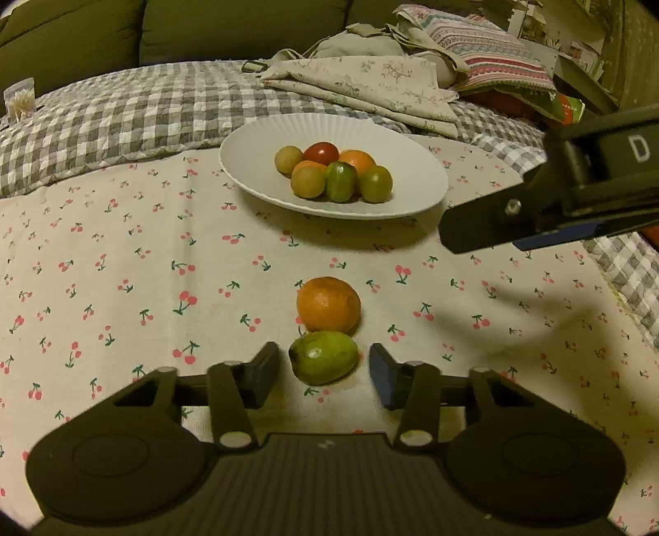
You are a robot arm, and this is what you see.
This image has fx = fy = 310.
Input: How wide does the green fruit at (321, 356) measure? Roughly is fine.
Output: I'd say 35 mm.
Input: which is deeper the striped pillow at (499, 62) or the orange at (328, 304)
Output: The striped pillow is more distant.
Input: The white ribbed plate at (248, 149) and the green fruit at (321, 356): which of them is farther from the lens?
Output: That's the white ribbed plate.
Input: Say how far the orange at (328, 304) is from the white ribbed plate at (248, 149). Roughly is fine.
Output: ~189 mm
